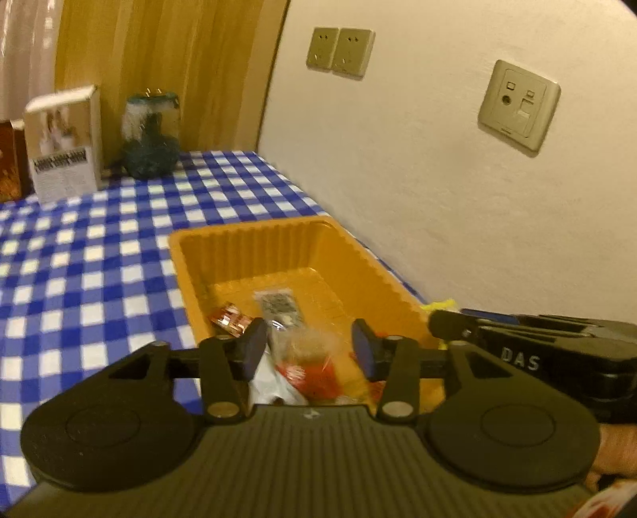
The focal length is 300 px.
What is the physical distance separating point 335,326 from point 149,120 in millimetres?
458

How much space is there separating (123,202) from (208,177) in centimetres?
18.2

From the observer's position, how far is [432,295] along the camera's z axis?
0.384m

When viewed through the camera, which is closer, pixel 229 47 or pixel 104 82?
pixel 104 82

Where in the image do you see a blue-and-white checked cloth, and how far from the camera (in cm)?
[79, 279], 28.3 cm

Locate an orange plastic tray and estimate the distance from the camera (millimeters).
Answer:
(247, 247), 341 millimeters

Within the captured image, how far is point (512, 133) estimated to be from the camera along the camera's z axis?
0.249 metres

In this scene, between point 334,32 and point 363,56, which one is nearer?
point 363,56

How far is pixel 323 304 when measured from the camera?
1.153 feet

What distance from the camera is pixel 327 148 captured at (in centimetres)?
51.5

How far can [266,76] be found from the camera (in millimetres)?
617

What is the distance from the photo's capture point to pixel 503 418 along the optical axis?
48mm

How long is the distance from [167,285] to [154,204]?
0.197 m

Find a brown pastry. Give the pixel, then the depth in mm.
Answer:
(314,350), 257 mm

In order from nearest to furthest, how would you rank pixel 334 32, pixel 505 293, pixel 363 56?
pixel 505 293
pixel 363 56
pixel 334 32

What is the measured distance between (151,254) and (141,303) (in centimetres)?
8.7

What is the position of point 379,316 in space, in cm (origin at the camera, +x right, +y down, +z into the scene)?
(7.6, 7.1, 31.6)

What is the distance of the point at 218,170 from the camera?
1.936ft

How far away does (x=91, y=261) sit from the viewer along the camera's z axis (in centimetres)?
31.1

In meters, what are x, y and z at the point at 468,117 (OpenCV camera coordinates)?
(0.189, -0.160, 0.293)
